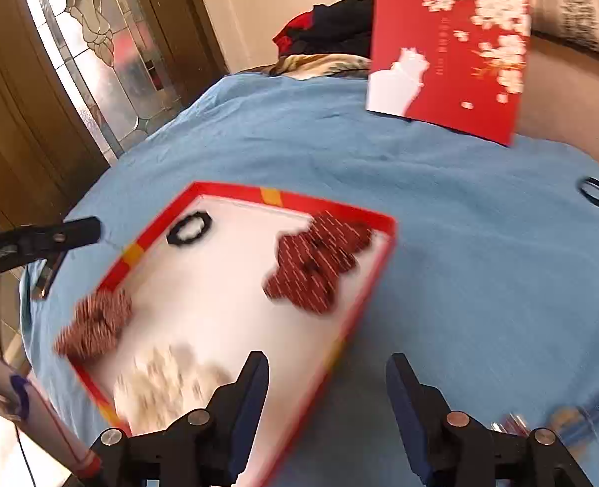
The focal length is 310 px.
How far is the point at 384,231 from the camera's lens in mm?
253

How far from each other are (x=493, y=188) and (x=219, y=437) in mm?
329

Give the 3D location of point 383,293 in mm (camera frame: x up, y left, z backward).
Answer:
(-39, -67, -236)

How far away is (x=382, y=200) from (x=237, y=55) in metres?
1.099

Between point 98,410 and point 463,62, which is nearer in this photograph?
point 98,410

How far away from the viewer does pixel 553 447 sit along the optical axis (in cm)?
4.5

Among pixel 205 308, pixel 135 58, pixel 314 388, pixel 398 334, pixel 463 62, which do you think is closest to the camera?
pixel 314 388

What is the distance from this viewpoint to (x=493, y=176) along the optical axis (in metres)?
0.288

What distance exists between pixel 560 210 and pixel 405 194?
7.07 inches

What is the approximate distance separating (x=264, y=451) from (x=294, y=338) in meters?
0.086

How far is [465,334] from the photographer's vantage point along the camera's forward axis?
0.192m

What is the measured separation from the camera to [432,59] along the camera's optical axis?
0.351 metres

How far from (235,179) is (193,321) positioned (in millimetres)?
208

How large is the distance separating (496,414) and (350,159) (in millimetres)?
302

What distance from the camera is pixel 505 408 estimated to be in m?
0.147

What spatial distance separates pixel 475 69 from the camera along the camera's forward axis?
317mm

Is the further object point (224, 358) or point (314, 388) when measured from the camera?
point (224, 358)

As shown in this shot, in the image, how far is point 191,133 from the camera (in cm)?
58.2

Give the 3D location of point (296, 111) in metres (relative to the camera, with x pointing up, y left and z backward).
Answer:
(0.235, 0.009, -0.508)

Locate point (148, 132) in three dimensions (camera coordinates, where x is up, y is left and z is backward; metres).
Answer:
(0.408, 0.546, -0.955)

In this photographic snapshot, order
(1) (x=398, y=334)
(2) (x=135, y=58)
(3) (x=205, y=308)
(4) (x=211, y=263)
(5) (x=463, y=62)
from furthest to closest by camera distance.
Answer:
(2) (x=135, y=58) → (5) (x=463, y=62) → (4) (x=211, y=263) → (3) (x=205, y=308) → (1) (x=398, y=334)

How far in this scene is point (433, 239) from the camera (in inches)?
10.13

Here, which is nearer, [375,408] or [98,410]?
[375,408]
